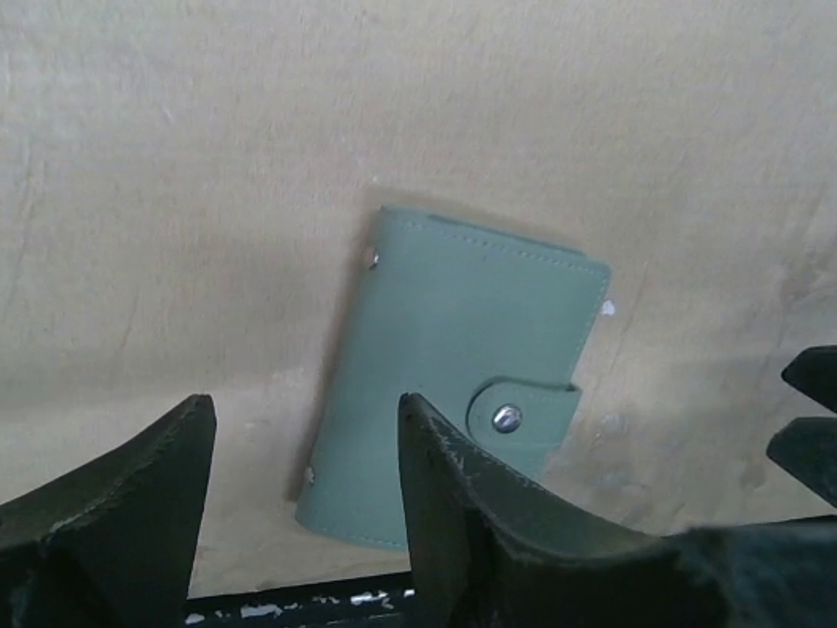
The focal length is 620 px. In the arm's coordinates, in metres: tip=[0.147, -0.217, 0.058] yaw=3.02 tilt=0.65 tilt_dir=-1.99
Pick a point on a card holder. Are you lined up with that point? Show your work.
Card holder: pixel (473, 315)
Going straight down, the gripper lands at: (279, 353)
Offset right in the image ≈ 0.056 m
Offset up in the image ≈ 0.014 m
Image right, in the arm's axes = (cos(yaw), sin(yaw)) = (cos(3.02), sin(3.02)) = (-0.993, 0.121)
Image up, in the arm's axes = (-sin(yaw), cos(yaw)) = (-0.121, -0.993)
Move = offset right * image right + offset up * image up = 0.056 * (-0.993, 0.121) + 0.014 * (-0.121, -0.993) = (-0.057, -0.007) m
Target = tip + move = (0.147, -0.217) + (-0.057, -0.007) = (0.090, -0.224) m
Length of the move = sqrt((-0.057)^2 + (-0.007)^2) = 0.057 m
Lined up (within 0.02 m)? 0.057 >= 0.02, so no
